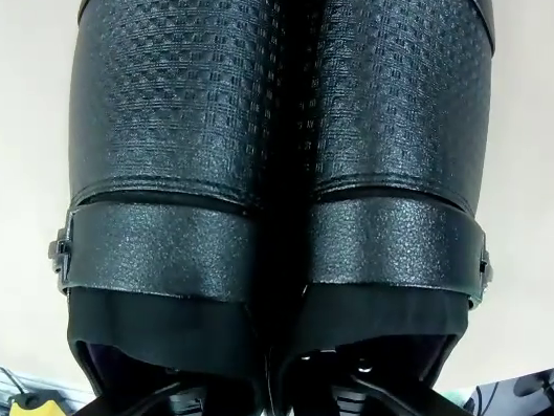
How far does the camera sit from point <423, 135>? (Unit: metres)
roughly 0.097 metres
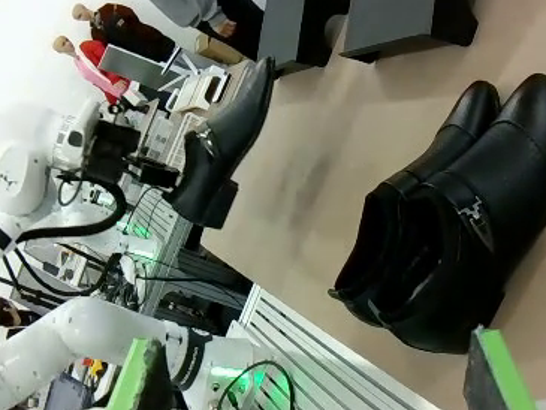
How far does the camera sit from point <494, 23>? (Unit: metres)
roughly 0.592 metres
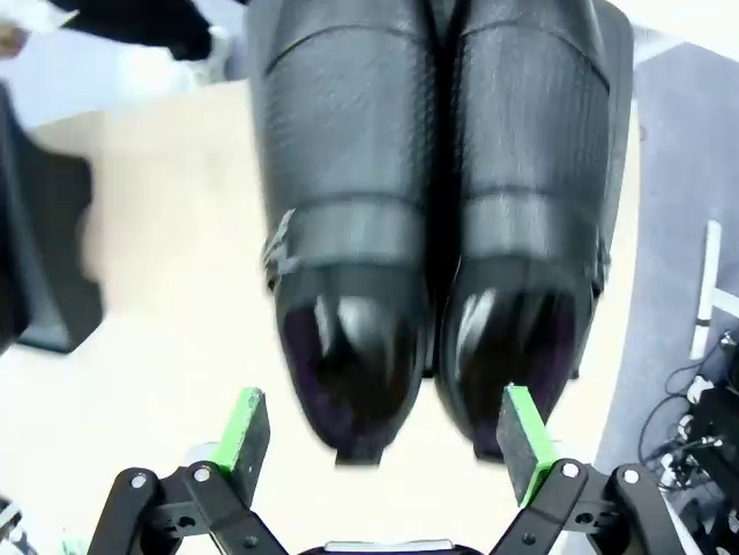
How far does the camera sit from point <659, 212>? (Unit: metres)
roughly 1.096 metres
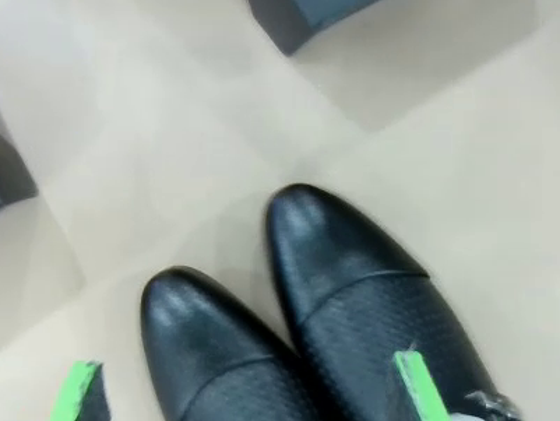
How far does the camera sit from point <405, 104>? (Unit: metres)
roughly 0.305 metres
